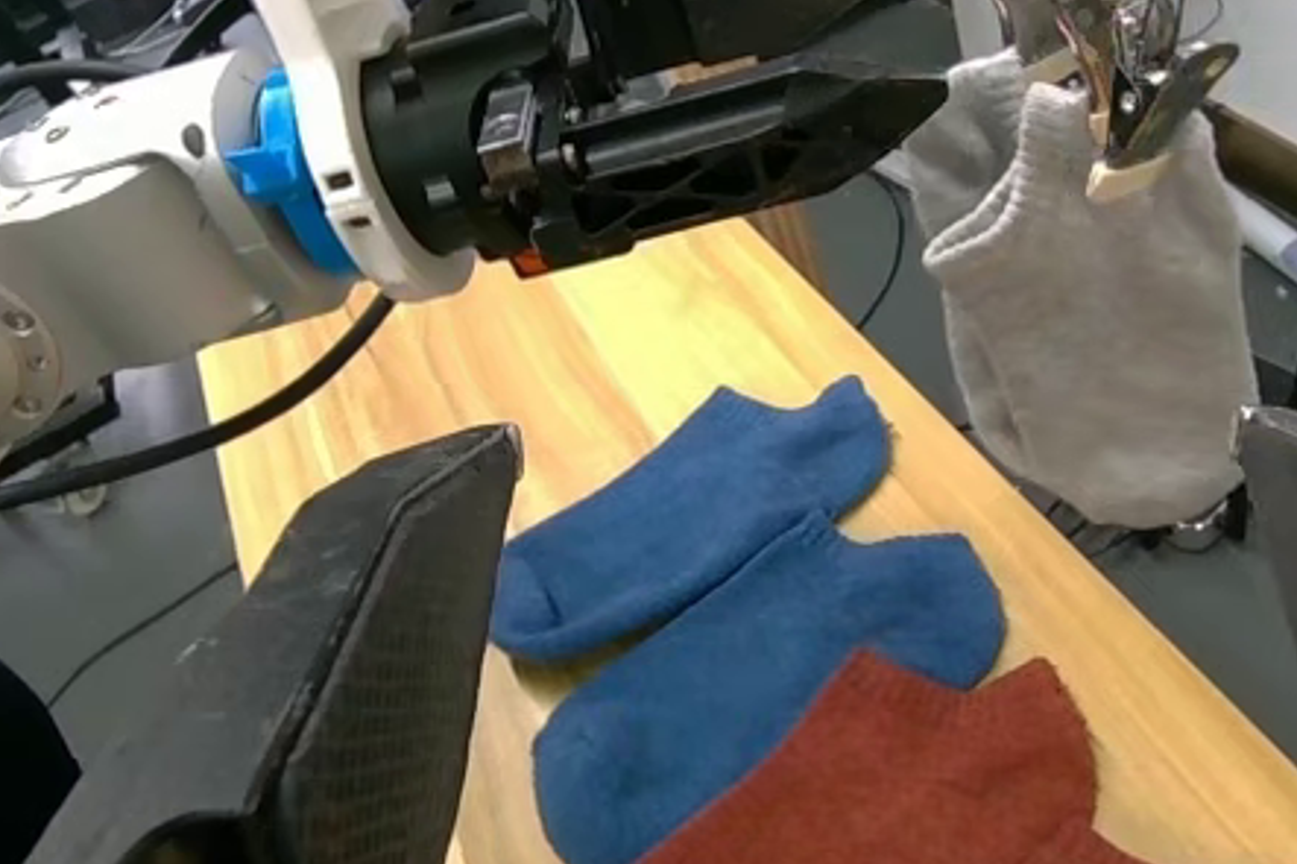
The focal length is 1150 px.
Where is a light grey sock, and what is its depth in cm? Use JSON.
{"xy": [1105, 308], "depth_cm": 35.0}
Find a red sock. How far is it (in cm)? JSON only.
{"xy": [914, 789], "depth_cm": 35.5}
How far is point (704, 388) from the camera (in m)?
0.527
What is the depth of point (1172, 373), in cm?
36.5
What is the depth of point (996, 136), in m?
0.350
